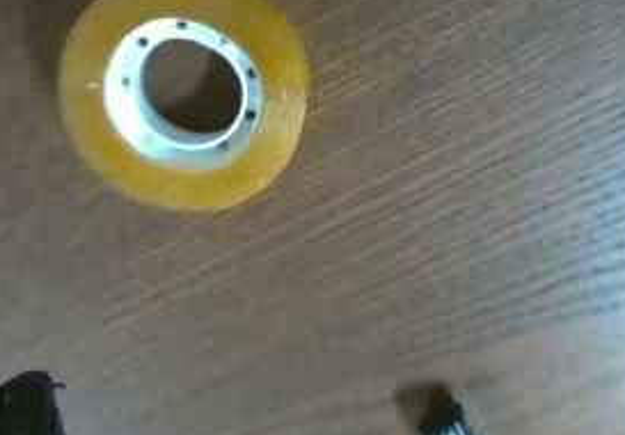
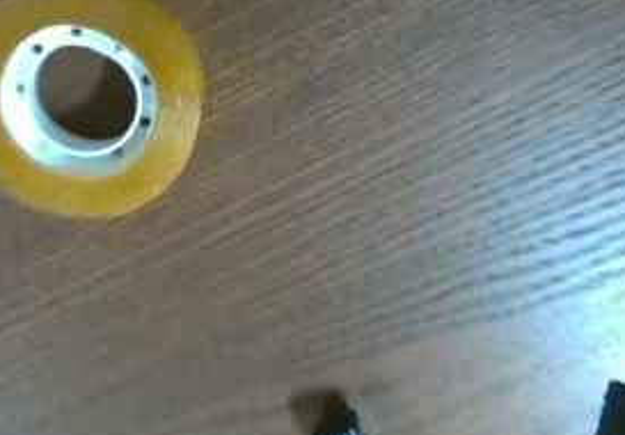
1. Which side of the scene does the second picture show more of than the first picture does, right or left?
right
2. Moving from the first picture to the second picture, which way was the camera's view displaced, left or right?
right
